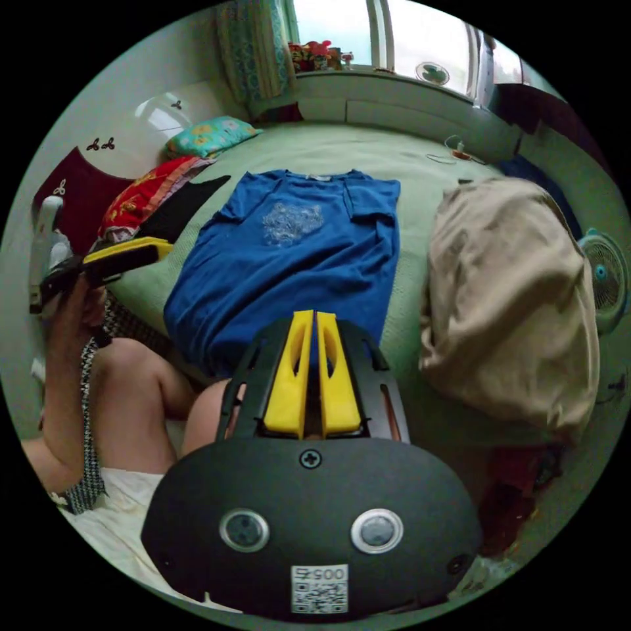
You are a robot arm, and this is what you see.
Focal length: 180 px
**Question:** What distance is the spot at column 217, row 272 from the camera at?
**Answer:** approx. 333 mm

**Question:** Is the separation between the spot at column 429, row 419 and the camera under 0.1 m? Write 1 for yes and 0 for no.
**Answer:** 0

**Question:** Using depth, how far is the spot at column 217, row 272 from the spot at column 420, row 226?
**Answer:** approx. 432 mm

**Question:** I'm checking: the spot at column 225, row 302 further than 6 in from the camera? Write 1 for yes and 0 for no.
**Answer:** 1

